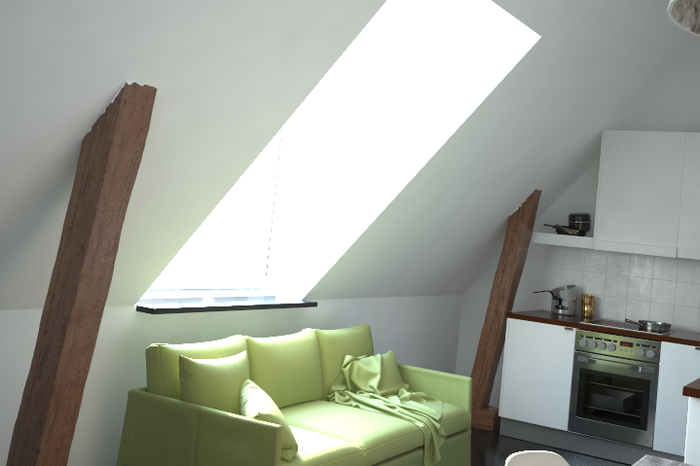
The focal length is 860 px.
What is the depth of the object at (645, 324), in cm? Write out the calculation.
Opposite edges: (624, 321), (671, 327)
True size ≈ 34.6 cm
Size in the image = √((671 - 624)² + (327 - 321)²) = 47 px
Depth = focal length · true size / size in the image = 860 · 34.6 / 47 = 633.1 cm
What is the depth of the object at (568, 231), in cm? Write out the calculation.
Opposite edges: (553, 227), (585, 234)
True size ≈ 25.9 cm
Size in the image = √((585 - 553)² + (234 - 227)²) = 33 px
Depth = focal length · true size / size in the image = 860 · 25.9 / 33 = 675.0 cm
